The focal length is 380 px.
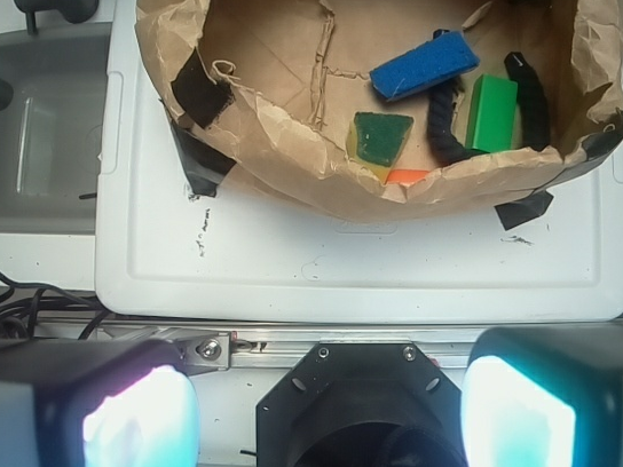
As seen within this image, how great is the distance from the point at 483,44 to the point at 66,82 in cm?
39.0

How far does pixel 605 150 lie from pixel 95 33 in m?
0.39

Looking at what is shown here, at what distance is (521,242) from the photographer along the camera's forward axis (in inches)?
11.07

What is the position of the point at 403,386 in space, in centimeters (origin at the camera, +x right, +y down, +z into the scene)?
(6.1, 10.2, 24.9)

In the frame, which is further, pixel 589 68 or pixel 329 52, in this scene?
pixel 329 52

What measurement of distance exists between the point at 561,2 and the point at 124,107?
1.052ft

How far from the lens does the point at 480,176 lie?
164mm

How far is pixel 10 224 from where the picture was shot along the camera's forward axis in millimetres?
315

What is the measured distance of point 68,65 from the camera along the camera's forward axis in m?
0.35

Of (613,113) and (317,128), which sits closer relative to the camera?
(613,113)

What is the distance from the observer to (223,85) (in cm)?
16.2

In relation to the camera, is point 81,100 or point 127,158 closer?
point 127,158

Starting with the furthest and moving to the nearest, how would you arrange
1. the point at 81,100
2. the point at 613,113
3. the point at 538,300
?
the point at 81,100 → the point at 538,300 → the point at 613,113

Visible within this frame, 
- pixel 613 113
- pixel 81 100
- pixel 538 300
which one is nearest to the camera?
pixel 613 113

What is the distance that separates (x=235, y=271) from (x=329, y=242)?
74mm

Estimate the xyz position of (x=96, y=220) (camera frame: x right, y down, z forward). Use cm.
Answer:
(-16.7, -1.0, 28.9)

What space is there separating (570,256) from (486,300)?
0.08m

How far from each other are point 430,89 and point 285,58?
0.11 m

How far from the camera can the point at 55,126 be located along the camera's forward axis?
37.2cm

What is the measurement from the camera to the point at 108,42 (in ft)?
1.07

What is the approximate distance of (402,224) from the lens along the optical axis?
11.16 inches

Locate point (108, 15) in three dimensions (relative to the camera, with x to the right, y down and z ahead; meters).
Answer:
(-0.180, -0.192, 0.317)

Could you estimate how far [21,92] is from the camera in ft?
1.21
